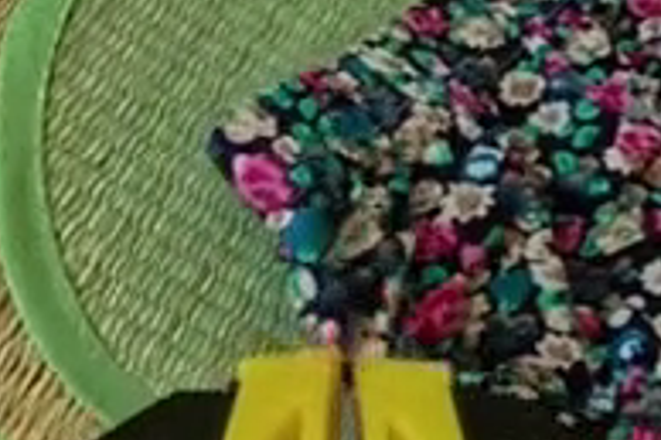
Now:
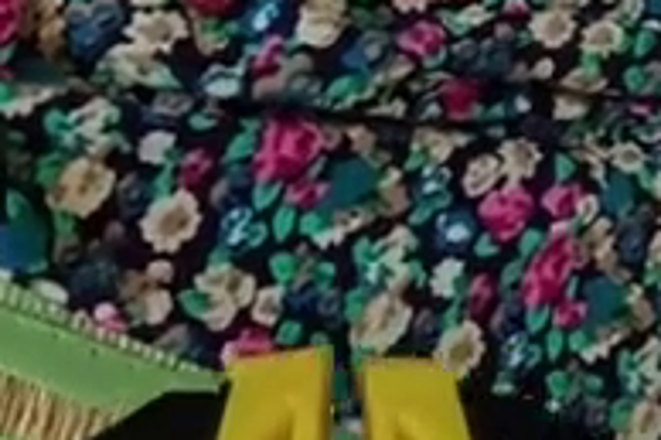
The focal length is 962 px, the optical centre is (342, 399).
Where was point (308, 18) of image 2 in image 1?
out of view
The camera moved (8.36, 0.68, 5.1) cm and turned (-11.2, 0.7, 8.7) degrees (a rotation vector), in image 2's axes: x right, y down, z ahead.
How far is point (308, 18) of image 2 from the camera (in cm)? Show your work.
Match in image 1: out of view, so can't triangulate
Depth ≈ 19.0 cm
